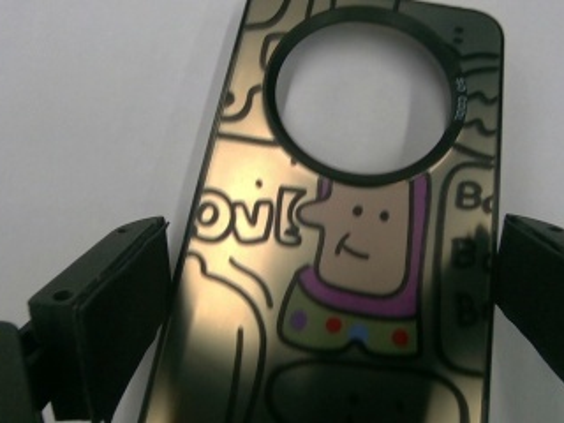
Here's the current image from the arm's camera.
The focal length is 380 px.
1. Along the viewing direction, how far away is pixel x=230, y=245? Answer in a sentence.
Looking through the camera, pixel x=230, y=245 is about 87 mm away.
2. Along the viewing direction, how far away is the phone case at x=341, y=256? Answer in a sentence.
Looking through the camera, the phone case at x=341, y=256 is about 83 mm away.
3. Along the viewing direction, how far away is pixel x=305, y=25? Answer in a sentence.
Looking through the camera, pixel x=305, y=25 is about 103 mm away.
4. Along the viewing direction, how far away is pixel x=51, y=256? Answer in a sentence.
Looking through the camera, pixel x=51, y=256 is about 108 mm away.
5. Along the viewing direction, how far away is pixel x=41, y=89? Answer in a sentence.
Looking through the camera, pixel x=41, y=89 is about 122 mm away.
